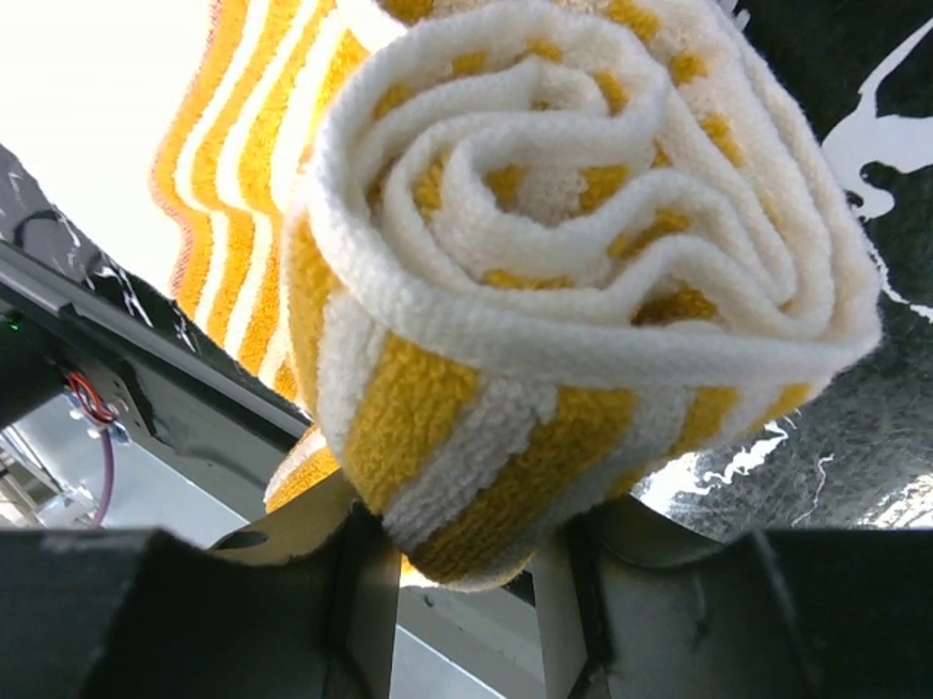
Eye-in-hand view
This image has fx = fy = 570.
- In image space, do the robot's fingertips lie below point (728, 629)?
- no
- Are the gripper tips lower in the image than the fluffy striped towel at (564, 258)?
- yes
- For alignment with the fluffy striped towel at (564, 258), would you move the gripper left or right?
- right
